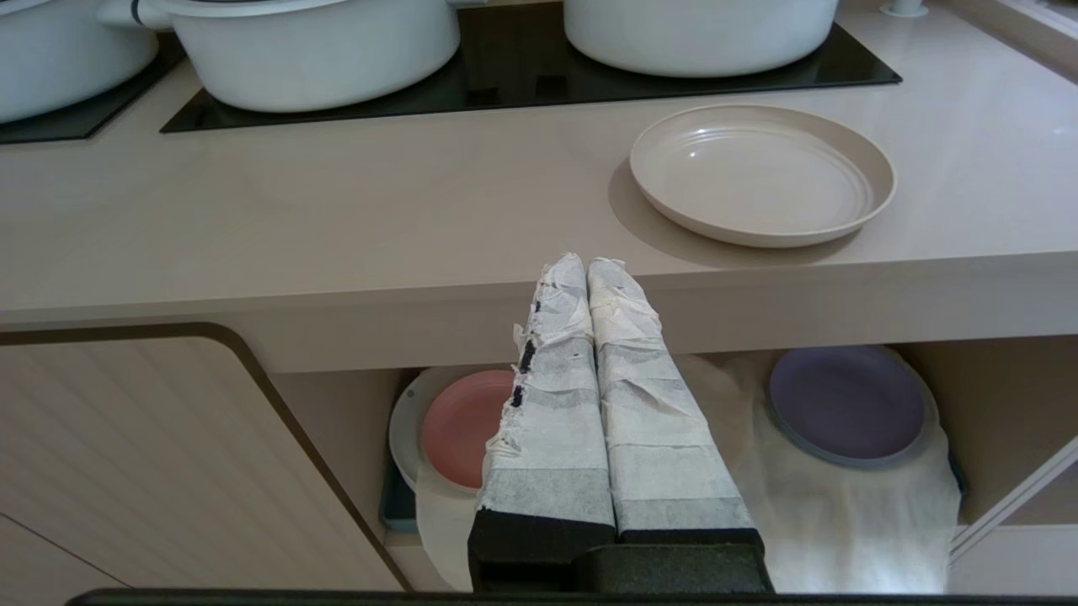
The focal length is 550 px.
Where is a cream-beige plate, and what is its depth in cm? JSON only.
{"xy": [772, 179], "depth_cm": 45.7}
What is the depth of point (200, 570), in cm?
74.2
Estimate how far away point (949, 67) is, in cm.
59.9
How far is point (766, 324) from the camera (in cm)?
42.4
